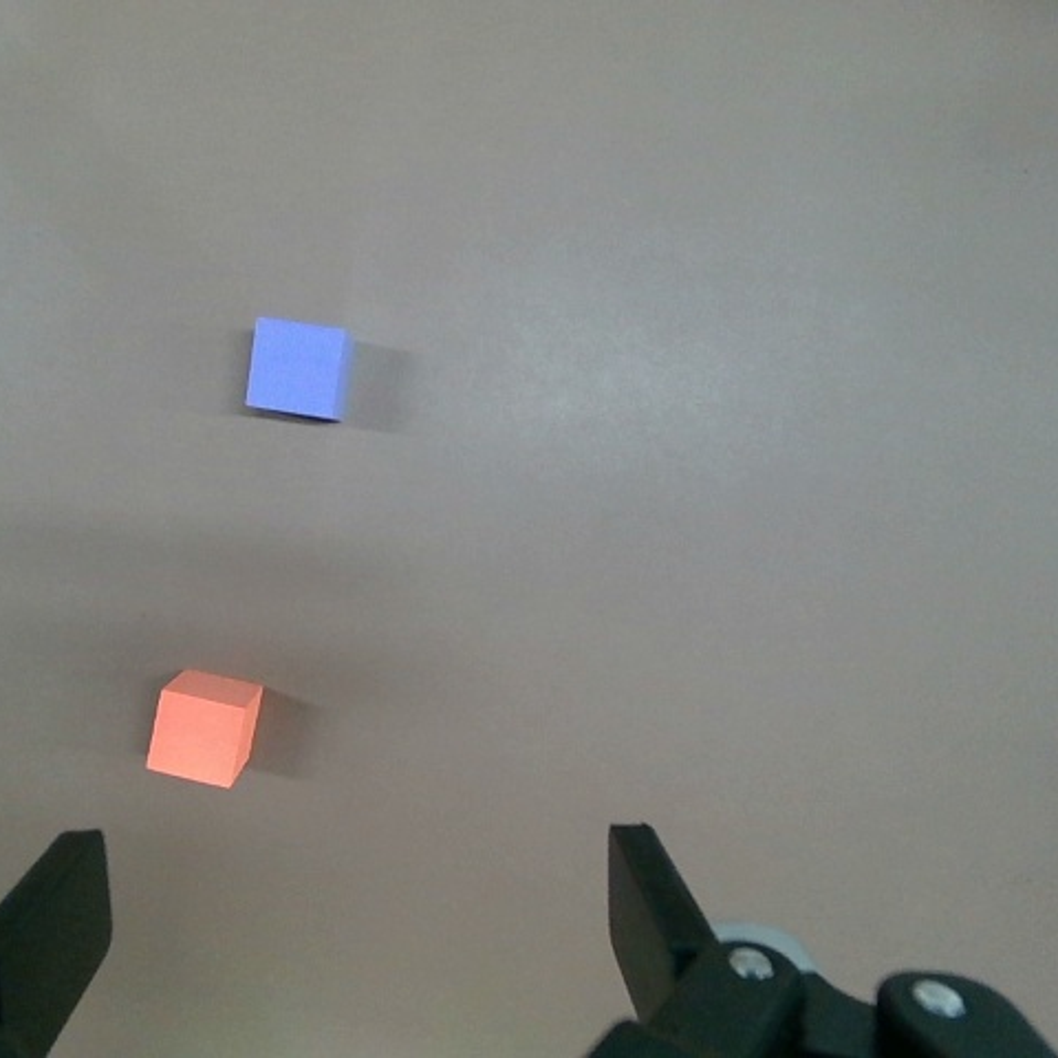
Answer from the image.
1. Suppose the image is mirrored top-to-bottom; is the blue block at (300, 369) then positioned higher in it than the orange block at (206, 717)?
no
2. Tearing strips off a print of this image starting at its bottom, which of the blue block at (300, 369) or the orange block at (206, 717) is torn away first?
the orange block
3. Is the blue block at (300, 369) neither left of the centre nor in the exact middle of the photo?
no
